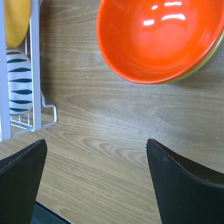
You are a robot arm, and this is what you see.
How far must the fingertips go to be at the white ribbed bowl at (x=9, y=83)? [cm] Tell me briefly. Around 18.7 cm to the white ribbed bowl at (x=9, y=83).
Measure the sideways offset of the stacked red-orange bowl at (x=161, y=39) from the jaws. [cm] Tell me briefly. Around 6.2 cm right.
